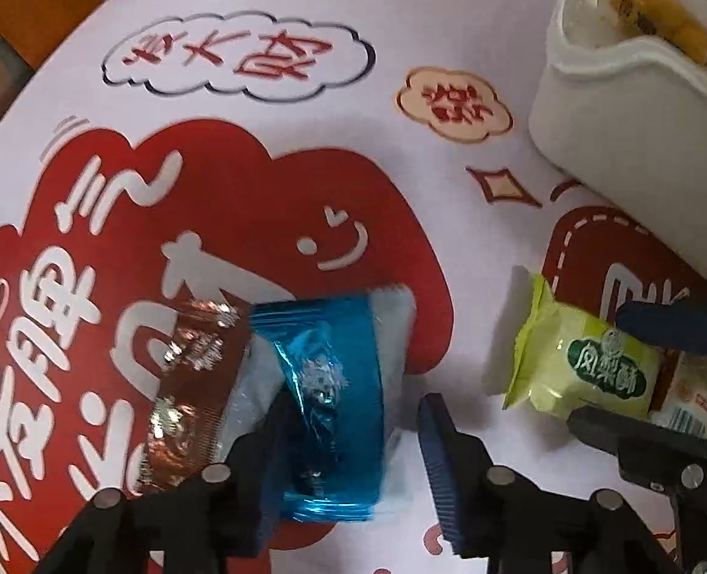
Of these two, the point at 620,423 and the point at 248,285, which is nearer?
the point at 620,423

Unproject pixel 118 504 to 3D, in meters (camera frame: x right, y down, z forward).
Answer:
(-0.052, 0.047, 0.059)

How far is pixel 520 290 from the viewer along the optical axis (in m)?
0.14

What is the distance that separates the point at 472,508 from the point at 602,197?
0.15 m

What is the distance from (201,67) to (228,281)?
14.7 cm

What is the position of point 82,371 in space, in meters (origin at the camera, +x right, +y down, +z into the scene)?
(-0.129, 0.038, 0.140)

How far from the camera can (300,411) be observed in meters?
0.10

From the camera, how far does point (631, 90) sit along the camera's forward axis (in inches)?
3.24

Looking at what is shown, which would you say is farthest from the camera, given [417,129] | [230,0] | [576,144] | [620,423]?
[230,0]

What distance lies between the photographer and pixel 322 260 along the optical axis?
0.14m

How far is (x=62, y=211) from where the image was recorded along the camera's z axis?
0.552 ft

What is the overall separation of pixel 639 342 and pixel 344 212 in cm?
12.8

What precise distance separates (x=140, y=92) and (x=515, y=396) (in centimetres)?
26.4

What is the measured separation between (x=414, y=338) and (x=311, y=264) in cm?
4.8

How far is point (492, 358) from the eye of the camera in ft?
0.42

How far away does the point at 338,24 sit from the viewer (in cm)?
18.9

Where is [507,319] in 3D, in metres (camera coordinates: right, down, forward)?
(0.058, 0.012, 0.133)

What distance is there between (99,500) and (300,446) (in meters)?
0.06

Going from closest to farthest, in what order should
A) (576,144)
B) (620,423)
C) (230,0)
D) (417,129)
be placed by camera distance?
(620,423)
(576,144)
(417,129)
(230,0)

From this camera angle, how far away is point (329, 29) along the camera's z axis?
188mm

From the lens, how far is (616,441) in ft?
0.28

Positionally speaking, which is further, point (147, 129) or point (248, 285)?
point (147, 129)

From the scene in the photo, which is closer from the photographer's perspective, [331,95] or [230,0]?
[331,95]
